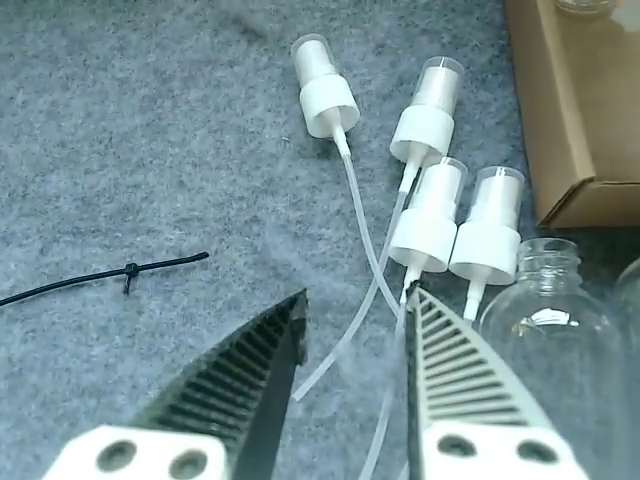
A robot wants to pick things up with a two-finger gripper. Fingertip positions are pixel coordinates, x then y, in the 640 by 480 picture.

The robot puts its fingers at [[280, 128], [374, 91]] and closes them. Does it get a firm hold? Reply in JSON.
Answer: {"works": true}

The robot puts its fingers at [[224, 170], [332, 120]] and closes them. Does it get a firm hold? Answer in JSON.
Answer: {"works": false, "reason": "finger_hits_object"}

